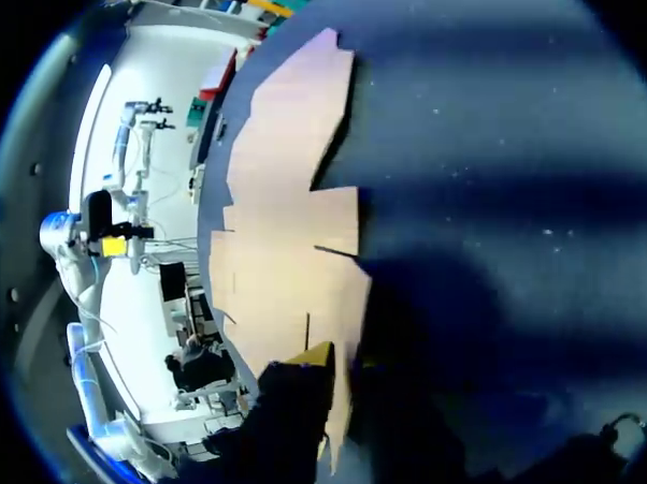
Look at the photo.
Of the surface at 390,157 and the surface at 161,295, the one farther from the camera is the surface at 161,295.
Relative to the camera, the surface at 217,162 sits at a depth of 47cm.
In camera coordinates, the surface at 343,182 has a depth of 13cm.
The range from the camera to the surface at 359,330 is 11cm.
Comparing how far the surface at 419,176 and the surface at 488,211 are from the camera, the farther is the surface at 419,176.
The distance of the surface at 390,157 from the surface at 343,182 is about 4cm.
